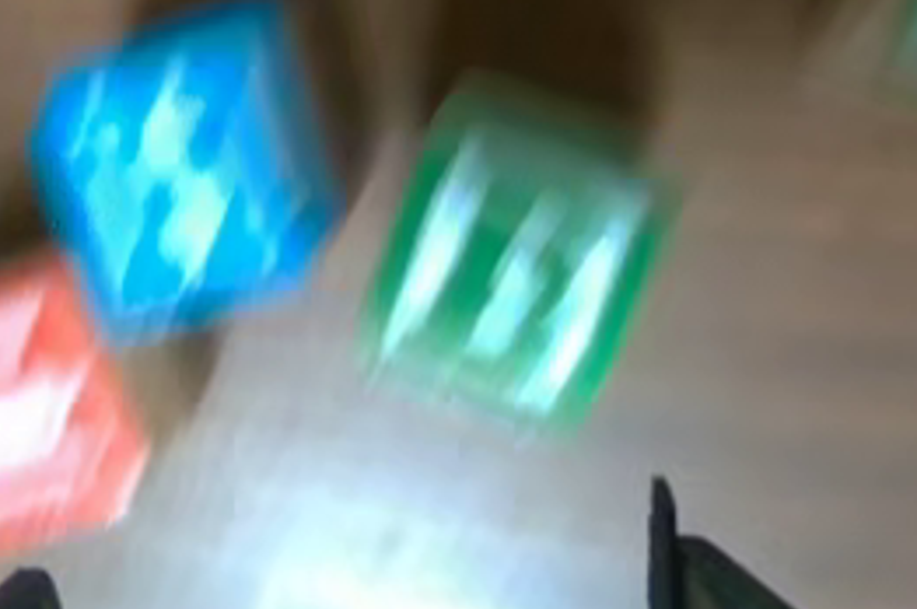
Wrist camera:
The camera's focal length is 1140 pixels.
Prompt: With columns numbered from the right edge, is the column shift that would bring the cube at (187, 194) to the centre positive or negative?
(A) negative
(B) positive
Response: A

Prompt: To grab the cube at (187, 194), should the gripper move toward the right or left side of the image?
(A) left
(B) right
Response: A

